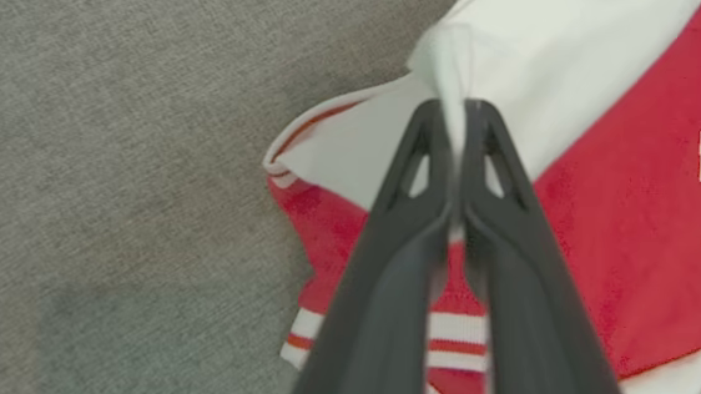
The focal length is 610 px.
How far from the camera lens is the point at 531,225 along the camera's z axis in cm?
8.1

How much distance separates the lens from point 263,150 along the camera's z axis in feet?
0.64

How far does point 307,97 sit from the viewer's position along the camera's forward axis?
0.20m

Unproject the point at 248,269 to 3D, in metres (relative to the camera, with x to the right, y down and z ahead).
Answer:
(-0.030, 0.021, 0.197)

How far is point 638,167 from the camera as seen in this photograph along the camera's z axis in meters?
0.21

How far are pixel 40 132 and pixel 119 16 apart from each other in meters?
0.04

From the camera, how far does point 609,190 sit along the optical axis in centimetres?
21.1

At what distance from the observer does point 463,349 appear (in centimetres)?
19.8

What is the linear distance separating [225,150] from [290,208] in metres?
0.03

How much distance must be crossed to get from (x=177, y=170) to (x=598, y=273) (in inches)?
5.69

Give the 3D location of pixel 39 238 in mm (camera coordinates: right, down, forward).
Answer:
(-88, 11, 190)

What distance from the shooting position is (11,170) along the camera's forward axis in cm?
18.8

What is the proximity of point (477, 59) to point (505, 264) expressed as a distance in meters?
0.06

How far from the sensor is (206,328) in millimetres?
197

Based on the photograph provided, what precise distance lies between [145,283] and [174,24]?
0.08 m

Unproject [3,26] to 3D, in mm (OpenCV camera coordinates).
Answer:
(-101, -50, 186)

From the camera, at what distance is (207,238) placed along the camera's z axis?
0.641ft

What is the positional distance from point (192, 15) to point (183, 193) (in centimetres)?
5.5
